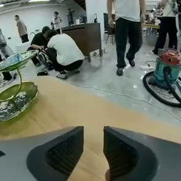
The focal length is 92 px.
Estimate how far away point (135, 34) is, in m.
1.152
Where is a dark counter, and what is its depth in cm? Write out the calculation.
Location: (85, 37)
Edges: (80, 24), (85, 56)
Size in the image = √((85 − 80)² + (56 − 24)²) = 32 px
Actual size ≈ 60.6 cm
Depth = focal length × actual size ÷ size in the image = 92 × 60.6 ÷ 32 = 174.2 cm
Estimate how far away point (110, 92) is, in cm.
104.4
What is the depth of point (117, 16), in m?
1.089
